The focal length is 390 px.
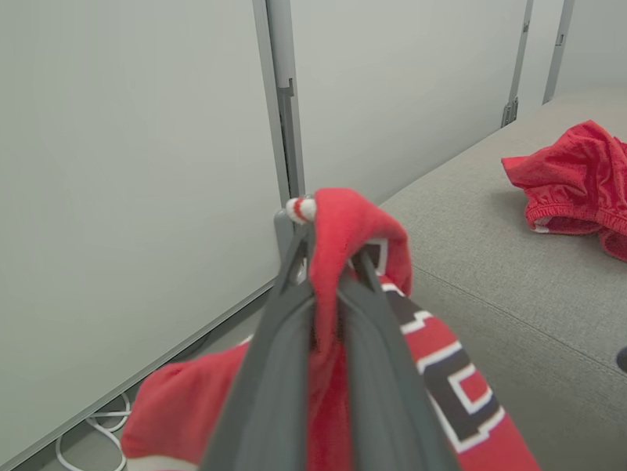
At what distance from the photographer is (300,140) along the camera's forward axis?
0.787 metres

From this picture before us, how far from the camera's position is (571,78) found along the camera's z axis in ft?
4.116

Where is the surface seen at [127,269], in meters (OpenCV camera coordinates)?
(-0.295, 0.053, 0.631)

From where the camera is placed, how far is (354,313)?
0.256ft

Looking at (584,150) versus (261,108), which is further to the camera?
(261,108)

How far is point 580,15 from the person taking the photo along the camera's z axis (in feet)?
3.738

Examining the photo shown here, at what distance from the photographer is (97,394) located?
68.3 cm

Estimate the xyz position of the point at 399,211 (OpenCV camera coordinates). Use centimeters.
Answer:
(13.5, -3.8, 58.9)

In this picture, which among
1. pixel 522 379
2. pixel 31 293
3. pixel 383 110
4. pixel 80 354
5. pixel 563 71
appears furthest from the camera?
pixel 563 71

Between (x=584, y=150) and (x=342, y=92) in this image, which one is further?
(x=342, y=92)

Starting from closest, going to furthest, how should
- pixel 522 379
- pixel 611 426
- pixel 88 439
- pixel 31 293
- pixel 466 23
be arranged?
pixel 611 426 < pixel 522 379 < pixel 31 293 < pixel 88 439 < pixel 466 23

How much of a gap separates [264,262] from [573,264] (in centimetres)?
58.9

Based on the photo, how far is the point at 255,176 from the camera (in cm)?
73.9

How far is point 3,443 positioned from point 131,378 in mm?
193

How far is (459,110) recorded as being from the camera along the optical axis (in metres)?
1.195

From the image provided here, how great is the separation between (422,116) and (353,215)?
1.067 metres

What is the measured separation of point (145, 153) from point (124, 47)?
149 millimetres

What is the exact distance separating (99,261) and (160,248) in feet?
0.307

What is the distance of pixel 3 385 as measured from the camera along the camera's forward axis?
565mm

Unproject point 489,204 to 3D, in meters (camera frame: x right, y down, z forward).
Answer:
(0.257, -0.044, 0.540)

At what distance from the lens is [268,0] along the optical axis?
619 millimetres

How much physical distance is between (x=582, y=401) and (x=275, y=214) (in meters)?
0.604

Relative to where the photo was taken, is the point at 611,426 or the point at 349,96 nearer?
the point at 611,426
